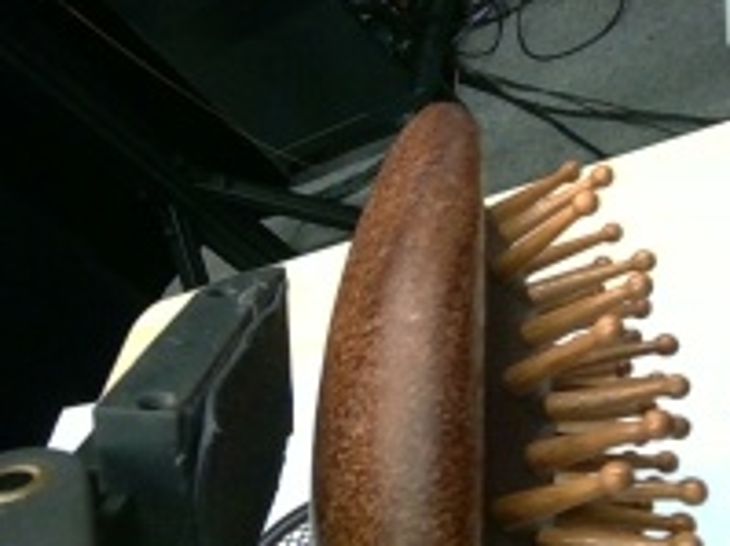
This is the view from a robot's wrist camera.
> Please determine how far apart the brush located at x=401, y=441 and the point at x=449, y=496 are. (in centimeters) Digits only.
0.7
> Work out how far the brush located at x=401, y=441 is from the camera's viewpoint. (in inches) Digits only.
3.0
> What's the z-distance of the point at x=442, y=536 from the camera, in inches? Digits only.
2.9
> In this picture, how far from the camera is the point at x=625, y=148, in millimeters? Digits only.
1298
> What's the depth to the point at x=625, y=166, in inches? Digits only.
15.1
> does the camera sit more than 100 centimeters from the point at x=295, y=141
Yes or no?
Yes
